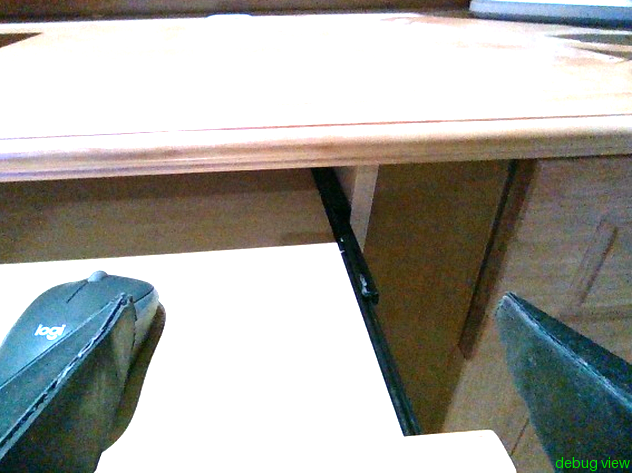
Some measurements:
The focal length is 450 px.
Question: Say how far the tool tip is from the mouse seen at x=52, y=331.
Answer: 4.9 in

